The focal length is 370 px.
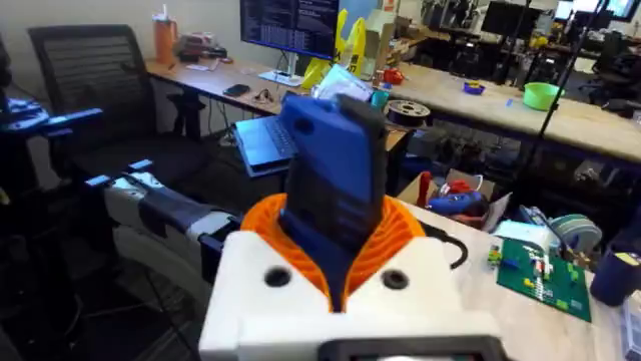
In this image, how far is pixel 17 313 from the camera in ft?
4.666

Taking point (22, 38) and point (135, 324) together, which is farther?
point (22, 38)

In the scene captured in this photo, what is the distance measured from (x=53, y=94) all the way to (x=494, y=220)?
6.110 ft

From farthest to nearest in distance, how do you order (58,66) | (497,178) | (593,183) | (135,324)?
(497,178), (593,183), (58,66), (135,324)

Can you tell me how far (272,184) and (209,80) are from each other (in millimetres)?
923

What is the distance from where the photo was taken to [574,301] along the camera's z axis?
26.56 inches

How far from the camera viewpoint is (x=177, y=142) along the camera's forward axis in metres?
2.001

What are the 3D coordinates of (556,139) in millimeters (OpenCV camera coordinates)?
(1193, -181, 1887)

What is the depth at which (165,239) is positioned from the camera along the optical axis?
456 mm

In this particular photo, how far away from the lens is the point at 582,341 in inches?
23.71

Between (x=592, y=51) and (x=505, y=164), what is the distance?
17.247 ft

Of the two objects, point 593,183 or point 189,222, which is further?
point 593,183

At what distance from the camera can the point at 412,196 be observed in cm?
107.6

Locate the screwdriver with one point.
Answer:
(336,175)

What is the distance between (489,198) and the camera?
3.700 feet

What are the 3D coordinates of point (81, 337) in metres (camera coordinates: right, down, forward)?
(-0.934, 0.624, 1.403)

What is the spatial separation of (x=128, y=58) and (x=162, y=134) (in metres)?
0.426

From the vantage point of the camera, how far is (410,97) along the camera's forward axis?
2.116 metres
